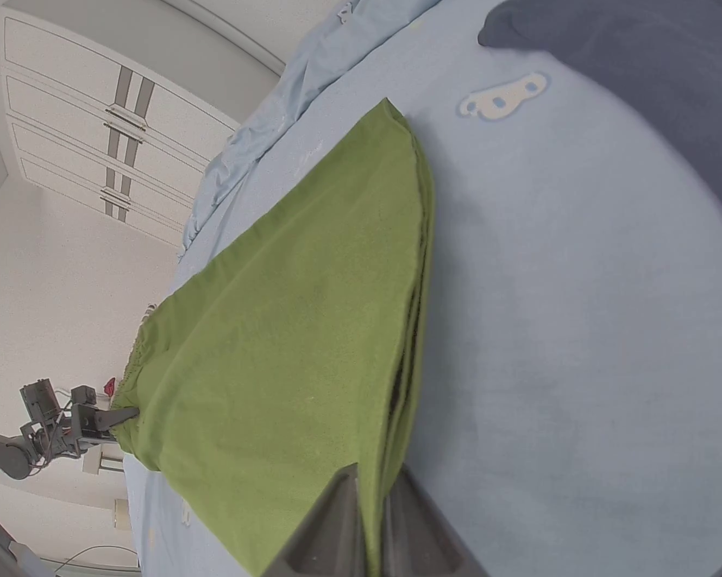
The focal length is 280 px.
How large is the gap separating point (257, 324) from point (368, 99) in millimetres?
250

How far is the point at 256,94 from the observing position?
1203 millimetres

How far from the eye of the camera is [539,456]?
61mm

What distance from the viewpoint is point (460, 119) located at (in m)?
0.145

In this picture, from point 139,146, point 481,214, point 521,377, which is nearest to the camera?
point 521,377

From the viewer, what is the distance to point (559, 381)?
0.066 meters

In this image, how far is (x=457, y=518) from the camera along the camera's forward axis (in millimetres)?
67

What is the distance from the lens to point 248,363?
0.155m

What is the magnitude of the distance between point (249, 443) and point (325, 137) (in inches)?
12.04

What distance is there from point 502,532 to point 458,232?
0.356 feet

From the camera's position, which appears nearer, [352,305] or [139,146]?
[352,305]

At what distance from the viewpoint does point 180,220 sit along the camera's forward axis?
5.983 ft

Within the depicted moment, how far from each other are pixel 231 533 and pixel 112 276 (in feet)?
9.783

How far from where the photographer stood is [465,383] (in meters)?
0.086

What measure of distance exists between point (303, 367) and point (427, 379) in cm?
6.1

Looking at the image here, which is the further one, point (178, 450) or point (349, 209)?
point (178, 450)

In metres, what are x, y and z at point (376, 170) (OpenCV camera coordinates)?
(0.009, -0.066, 0.153)

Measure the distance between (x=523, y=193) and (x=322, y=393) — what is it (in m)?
0.116

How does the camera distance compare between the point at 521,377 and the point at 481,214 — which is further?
the point at 481,214

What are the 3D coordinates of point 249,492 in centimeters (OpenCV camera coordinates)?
(-5.7, 10.0, 11.3)

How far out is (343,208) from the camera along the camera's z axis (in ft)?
0.507

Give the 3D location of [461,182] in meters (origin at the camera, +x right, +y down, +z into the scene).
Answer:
(0.046, -0.050, 0.125)

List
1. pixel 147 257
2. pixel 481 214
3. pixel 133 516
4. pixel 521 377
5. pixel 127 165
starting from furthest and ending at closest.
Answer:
1. pixel 147 257
2. pixel 127 165
3. pixel 133 516
4. pixel 481 214
5. pixel 521 377
